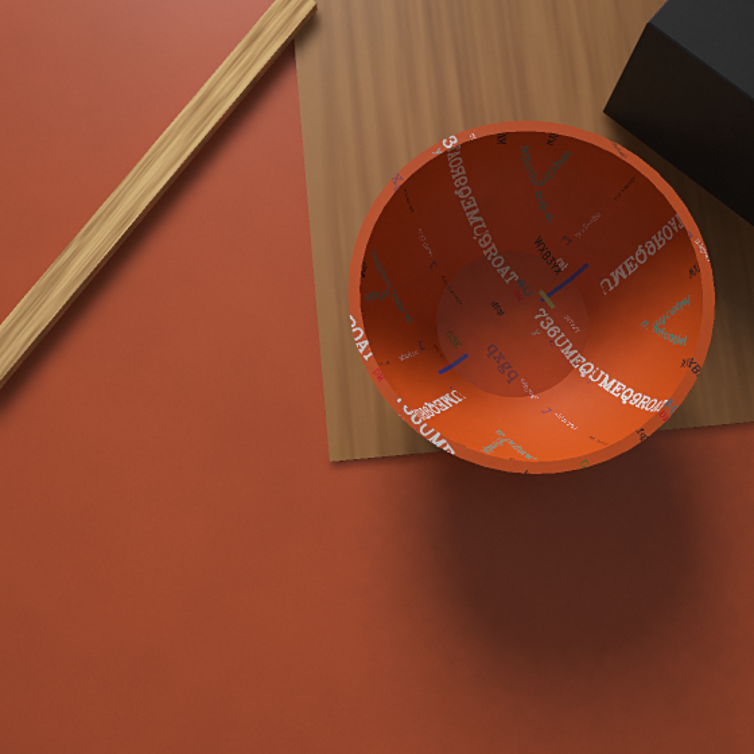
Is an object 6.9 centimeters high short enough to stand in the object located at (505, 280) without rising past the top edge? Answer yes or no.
no

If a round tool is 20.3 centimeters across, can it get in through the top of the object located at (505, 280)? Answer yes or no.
no

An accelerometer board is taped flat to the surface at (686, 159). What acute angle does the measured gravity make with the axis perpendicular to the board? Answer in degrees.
90

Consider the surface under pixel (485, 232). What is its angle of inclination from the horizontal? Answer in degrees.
46

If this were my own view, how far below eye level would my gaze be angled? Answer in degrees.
79

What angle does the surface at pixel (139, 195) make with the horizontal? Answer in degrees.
0

